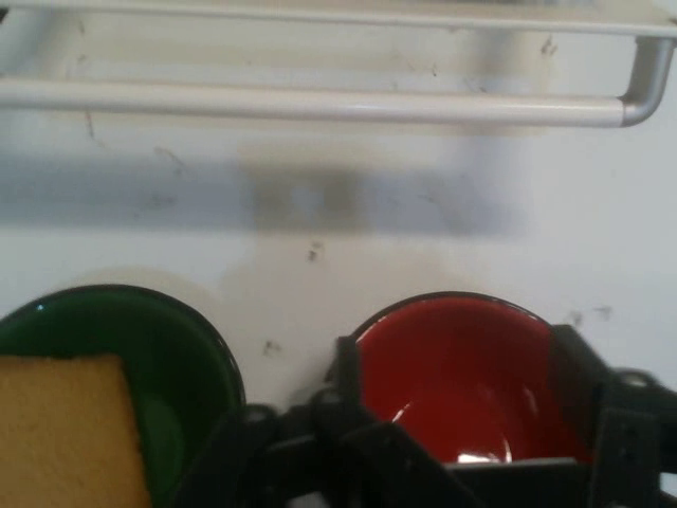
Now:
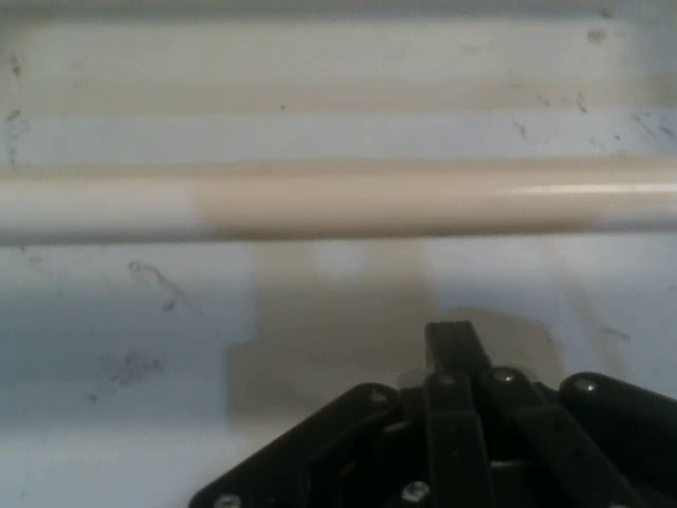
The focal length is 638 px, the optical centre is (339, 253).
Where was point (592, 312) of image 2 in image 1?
[417, 188]
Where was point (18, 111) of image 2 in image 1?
[85, 55]
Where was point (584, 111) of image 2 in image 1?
[435, 75]
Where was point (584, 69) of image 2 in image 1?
[439, 49]
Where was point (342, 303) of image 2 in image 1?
[277, 176]
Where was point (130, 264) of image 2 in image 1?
[155, 148]
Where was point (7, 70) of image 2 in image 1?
[76, 29]
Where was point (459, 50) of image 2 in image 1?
[364, 32]
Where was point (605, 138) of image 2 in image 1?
[444, 92]
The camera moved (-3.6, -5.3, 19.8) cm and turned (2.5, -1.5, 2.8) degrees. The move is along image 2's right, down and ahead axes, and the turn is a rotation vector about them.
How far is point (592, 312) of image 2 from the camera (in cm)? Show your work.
Same point in image 1: (417, 188)
Lens distortion: small
Without the rotation = (417, 188) rotated by (-2.5, 1.5, -2.8) degrees = (431, 212)
Disparity in x = 431 − 592 = -161 px
Pixels from centre = 431 − 339 = 92 px
Depth = (focal length × move right − pixels from centre × move ahead) ÷ disparity = (638 × (-3.6) − 92 × 19.8) ÷ (-161) = (-2296.8 − 1821.6) ÷ (-161) = -4118.4 ÷ (-161) = 25.6 cm
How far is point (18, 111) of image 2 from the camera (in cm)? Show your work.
Same point in image 1: (85, 55)
Lens distortion: small
Without the rotation = (85, 55) rotated by (-2.5, 1.5, -2.8) degrees = (99, 99)
Disparity in x = 99 − 18 = 81 px
Pixels from centre = 99 − 339 = -240 px
Depth = (focal length × move right − pixels from centre × move ahead) ÷ disparity = (638 × (-3.6) − (-240) × 19.8) ÷ 81 = (-2296.8 − (-4752)) ÷ 81 = 2455.2 ÷ 81 = 30.3 cm
